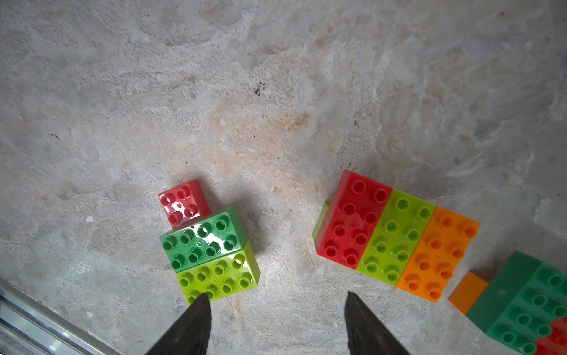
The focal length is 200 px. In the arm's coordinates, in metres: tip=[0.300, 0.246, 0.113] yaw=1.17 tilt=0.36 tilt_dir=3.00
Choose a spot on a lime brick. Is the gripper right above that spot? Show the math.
Lime brick: at (229, 274)
Going straight down, the gripper lands at: (286, 230)
Error right in the picture ≈ -0.045 m
Error up in the picture ≈ -0.025 m
Picture right, in the arm's axes = (cos(yaw), sin(yaw)) = (cos(1.17), sin(1.17)) = (0.390, 0.921)
Picture up, in the arm's axes = (-sin(yaw), cos(yaw)) = (-0.921, 0.390)
Move = error right * picture right + error up * picture up = -0.045 * (0.390, 0.921) + (-0.025) * (-0.921, 0.390) = (0.005, -0.051) m
Goal = tip + move = (0.300, 0.246) + (0.005, -0.051) = (0.305, 0.195) m
Length of the move = sqrt(0.005^2 + (-0.051)^2) = 0.051 m
Lined up (within 0.02 m)? 0.051 >= 0.02, so no
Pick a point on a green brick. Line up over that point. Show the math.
Green brick: at (406, 215)
Going straight down, the gripper lands at: (286, 230)
Error right in the picture ≈ 0.087 m
Error up in the picture ≈ 0.027 m
Picture right, in the arm's axes = (cos(yaw), sin(yaw)) = (cos(1.17), sin(1.17)) = (0.390, 0.921)
Picture up, in the arm's axes = (-sin(yaw), cos(yaw)) = (-0.921, 0.390)
Move = error right * picture right + error up * picture up = 0.087 * (0.390, 0.921) + 0.027 * (-0.921, 0.390) = (0.009, 0.091) m
Goal = tip + move = (0.300, 0.246) + (0.009, 0.091) = (0.309, 0.337) m
Length of the move = sqrt(0.009^2 + 0.091^2) = 0.091 m
Lined up already (within 0.02 m)? 0.091 >= 0.02, so no
